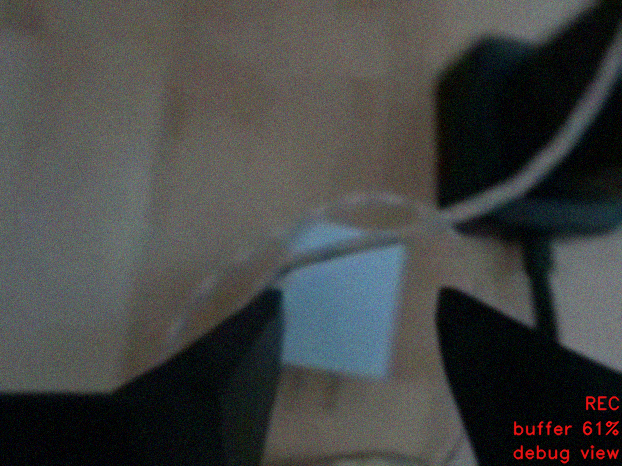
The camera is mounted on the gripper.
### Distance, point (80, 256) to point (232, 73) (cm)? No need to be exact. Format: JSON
{"value_cm": 8}

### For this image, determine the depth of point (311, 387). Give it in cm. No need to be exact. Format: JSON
{"value_cm": 14}

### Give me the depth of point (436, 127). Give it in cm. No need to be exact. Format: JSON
{"value_cm": 18}

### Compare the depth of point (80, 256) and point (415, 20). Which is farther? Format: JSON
{"value": "point (415, 20)"}

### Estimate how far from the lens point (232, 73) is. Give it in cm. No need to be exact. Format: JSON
{"value_cm": 16}

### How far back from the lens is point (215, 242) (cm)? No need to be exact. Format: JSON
{"value_cm": 15}

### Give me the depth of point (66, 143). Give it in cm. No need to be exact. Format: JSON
{"value_cm": 14}

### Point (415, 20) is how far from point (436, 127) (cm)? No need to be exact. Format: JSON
{"value_cm": 5}

